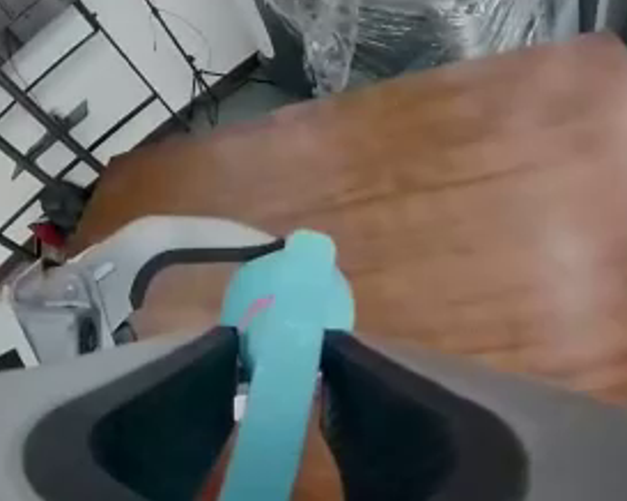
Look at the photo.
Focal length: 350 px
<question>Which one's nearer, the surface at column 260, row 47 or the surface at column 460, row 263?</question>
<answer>The surface at column 460, row 263</answer>
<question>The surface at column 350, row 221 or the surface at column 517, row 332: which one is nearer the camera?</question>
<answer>The surface at column 517, row 332</answer>
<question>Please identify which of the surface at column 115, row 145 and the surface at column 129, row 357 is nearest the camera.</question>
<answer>The surface at column 129, row 357</answer>
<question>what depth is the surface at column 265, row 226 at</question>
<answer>453mm</answer>
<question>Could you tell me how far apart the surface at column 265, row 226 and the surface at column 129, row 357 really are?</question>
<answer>377mm</answer>
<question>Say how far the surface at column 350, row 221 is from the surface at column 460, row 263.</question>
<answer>133mm</answer>
